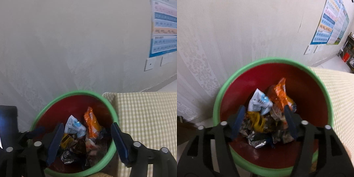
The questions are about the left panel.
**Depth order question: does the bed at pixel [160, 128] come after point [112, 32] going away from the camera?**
No

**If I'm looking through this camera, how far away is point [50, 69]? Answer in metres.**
Maybe 0.384 m.

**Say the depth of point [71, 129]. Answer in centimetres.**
Its depth is about 34.4 cm.

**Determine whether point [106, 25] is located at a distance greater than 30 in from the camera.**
No

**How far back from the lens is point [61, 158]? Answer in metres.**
The depth is 0.308 m.

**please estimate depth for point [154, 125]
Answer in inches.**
Approximately 8.3 in.

